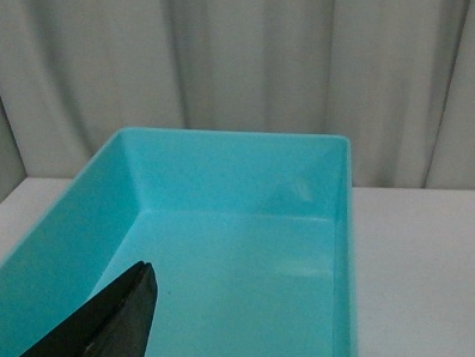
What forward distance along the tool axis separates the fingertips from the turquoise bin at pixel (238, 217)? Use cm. approximately 35.5 cm
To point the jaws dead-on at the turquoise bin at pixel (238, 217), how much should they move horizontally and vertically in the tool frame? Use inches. left by 2.9 in and down by 9.7 in
